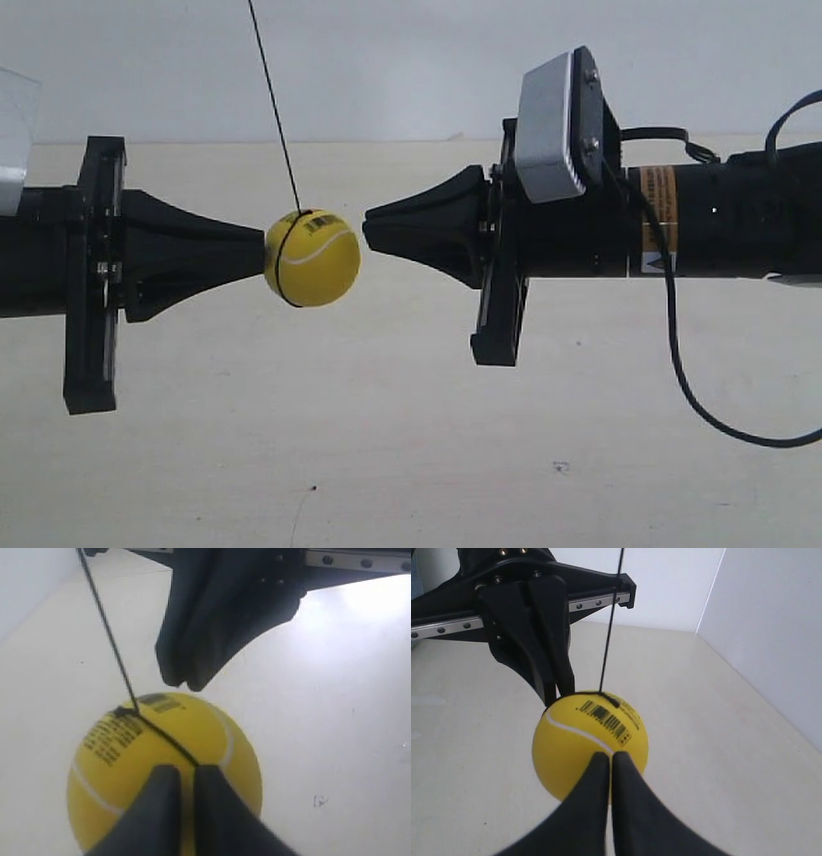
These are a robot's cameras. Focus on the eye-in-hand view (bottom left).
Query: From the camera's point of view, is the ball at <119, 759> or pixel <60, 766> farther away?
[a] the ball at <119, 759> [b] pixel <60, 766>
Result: b
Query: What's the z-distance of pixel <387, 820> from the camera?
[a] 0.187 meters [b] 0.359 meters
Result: b
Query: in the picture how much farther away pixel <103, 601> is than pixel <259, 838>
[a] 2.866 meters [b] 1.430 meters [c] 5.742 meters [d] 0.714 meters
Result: d
